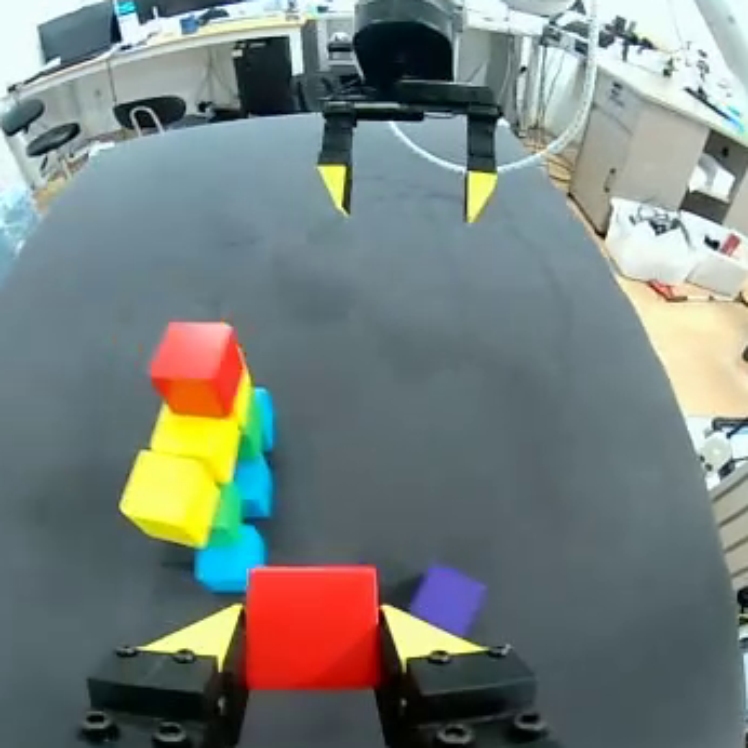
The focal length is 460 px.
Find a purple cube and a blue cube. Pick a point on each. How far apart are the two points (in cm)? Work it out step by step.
Purple cube: at (450, 597), depth ~ 21.1 cm
Blue cube: at (219, 565), depth ~ 22.7 cm
Offset across the image ~ 11.8 cm
Depth offset = 22.7 - 21.1 = 1.6 cm
Distance = sqrt(offset across the image**2 + depth offset**2) = sqrt(11.8**2 + 1.6**2) = 11.9 cm
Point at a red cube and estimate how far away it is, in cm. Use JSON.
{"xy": [312, 615], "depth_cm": 9.8}
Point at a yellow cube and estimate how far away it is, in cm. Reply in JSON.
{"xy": [171, 493], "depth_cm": 18.4}
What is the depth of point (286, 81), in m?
1.78
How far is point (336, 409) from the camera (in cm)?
30.6
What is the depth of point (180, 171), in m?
0.51
